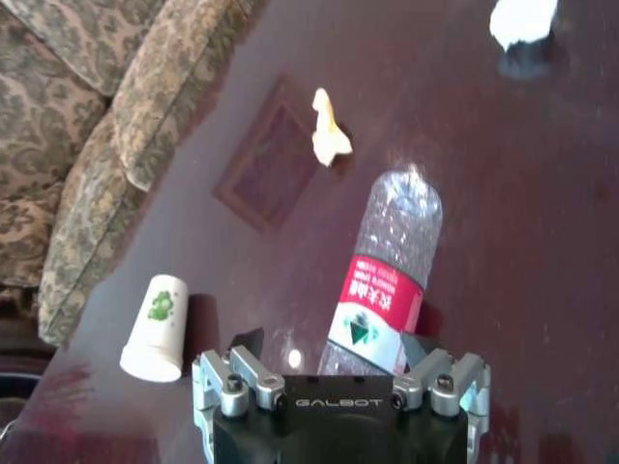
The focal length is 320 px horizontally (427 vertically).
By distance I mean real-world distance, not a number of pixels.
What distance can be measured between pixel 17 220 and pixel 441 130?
1.522 m

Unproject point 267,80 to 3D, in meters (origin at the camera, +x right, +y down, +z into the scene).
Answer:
(-0.078, -0.207, 0.551)

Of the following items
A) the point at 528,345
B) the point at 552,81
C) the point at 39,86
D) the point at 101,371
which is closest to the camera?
the point at 528,345

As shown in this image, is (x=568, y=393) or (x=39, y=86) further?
(x=39, y=86)

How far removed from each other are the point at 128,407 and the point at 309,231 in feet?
1.215

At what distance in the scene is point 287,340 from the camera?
340 mm

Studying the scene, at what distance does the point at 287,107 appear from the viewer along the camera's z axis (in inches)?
19.13

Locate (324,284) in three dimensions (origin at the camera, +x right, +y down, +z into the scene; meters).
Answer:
(0.013, 0.037, 0.334)

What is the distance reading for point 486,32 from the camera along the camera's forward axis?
0.312 metres

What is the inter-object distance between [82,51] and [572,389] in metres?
1.696

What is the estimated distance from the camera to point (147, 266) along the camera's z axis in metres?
0.611

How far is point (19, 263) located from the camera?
3.678ft

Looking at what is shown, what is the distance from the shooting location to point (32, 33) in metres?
1.237

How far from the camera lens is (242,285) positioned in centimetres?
41.6

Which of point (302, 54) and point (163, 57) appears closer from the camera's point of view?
point (302, 54)

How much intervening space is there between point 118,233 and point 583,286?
1203 millimetres

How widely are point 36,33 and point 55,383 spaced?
1133 mm

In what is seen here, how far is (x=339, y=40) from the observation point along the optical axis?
0.459 m

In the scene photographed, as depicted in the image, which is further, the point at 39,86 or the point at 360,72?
the point at 39,86

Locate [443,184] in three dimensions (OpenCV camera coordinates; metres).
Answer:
(0.122, -0.037, 0.290)

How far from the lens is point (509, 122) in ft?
0.887

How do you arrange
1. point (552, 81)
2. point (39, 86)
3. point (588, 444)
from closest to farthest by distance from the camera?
point (588, 444) → point (552, 81) → point (39, 86)

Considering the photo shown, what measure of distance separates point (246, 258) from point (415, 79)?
0.268 metres
